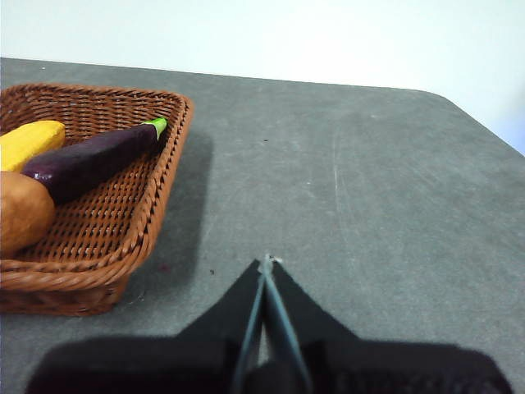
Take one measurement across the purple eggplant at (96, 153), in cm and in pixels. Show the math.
True size ~ 4.0 cm
Edges: (91, 138), (105, 181)
Size in pixels = sqrt((105 - 91)**2 + (181 - 138)**2) = 45 px
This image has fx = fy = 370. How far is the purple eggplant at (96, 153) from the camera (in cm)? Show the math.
Depth = focal length * true size / size in pixels = 370 * 4.0 / 45 = 32.9 cm
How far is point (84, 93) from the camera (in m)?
0.395
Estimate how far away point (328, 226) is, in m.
0.347
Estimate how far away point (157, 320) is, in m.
0.244
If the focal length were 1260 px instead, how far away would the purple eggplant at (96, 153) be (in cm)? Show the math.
Depth = focal length * true size / size in pixels = 1260 * 4.0 / 45 = 112.0 cm
